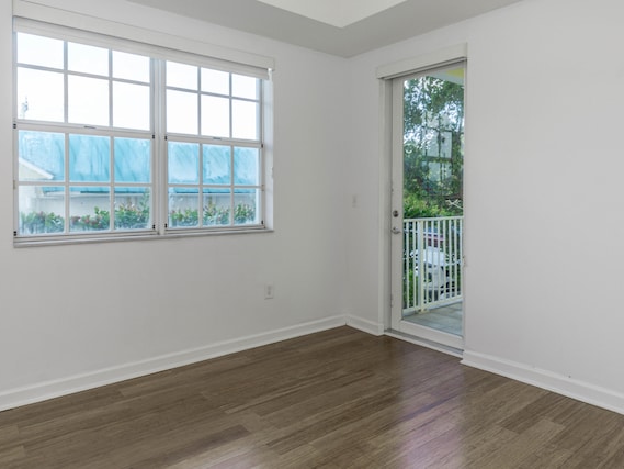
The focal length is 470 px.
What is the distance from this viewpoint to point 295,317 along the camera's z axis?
4.13 m

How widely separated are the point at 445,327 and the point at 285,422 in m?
1.93

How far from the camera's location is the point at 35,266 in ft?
9.46

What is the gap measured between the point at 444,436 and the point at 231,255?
81.0 inches

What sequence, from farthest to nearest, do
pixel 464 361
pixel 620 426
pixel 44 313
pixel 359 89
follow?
pixel 359 89 > pixel 464 361 > pixel 44 313 > pixel 620 426

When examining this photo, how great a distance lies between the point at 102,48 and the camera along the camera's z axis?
311 cm

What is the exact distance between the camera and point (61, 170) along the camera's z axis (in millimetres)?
3017

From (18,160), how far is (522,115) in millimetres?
3183

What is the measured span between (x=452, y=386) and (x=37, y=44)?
11.0ft

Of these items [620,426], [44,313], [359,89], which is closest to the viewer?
[620,426]

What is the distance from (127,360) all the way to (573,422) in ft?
9.14

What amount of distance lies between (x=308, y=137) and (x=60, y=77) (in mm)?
1927

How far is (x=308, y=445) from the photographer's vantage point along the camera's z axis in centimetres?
233

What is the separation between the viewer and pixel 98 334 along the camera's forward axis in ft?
10.2

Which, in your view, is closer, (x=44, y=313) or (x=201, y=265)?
(x=44, y=313)

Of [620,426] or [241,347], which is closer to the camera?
[620,426]

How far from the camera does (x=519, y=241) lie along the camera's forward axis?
3120 millimetres

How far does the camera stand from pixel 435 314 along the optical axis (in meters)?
4.36

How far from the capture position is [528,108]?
3031 millimetres

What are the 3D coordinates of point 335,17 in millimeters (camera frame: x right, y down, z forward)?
(175, -1634, 3518)

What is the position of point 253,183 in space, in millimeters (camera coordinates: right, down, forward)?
(-483, -421, 3922)

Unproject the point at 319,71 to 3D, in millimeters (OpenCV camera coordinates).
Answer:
(70, -1444, 4164)
